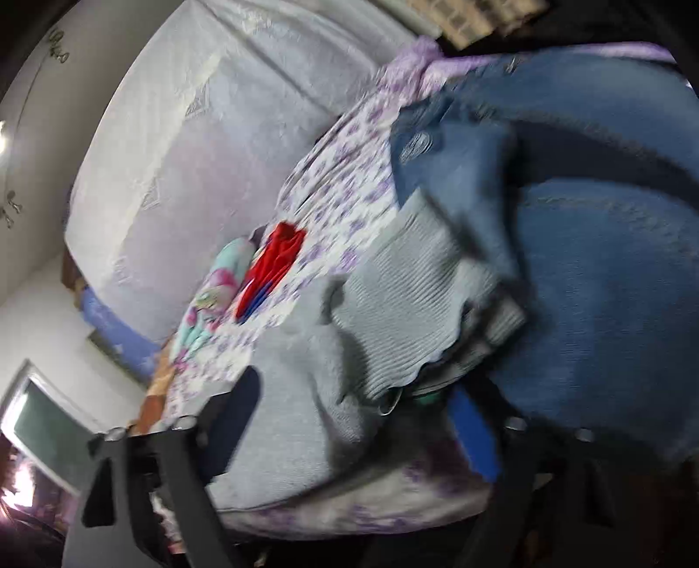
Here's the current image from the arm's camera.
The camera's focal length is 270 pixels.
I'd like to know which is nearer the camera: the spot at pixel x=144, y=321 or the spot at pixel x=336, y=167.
the spot at pixel x=336, y=167
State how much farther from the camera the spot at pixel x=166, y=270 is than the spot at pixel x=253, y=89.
37.9 cm
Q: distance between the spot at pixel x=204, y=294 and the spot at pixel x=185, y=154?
58.7 cm
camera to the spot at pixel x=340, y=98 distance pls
72.2 cm
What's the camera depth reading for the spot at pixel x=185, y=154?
81.0 cm
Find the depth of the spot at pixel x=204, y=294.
76.5 cm
